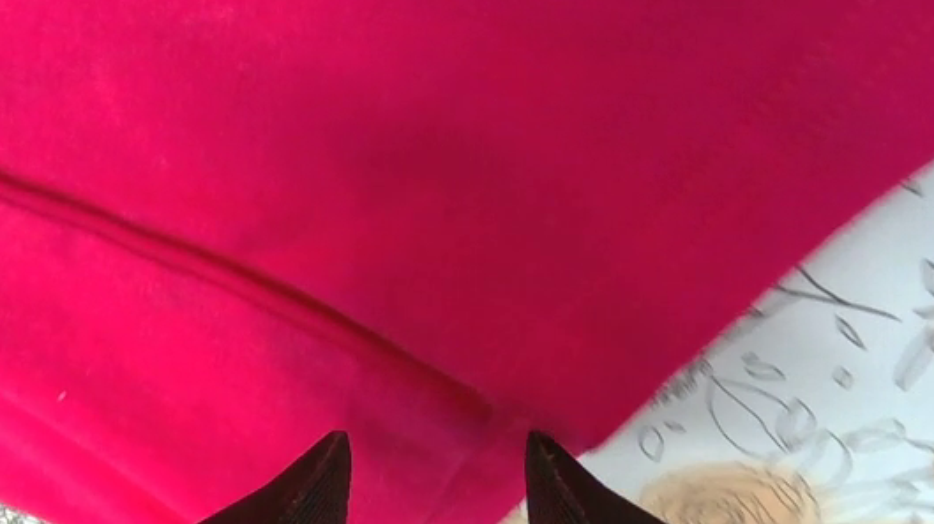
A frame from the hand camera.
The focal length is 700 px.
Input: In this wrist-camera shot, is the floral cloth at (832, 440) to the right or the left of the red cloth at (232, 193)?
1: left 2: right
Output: 2
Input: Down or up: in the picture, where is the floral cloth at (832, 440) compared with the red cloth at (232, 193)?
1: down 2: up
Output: 1
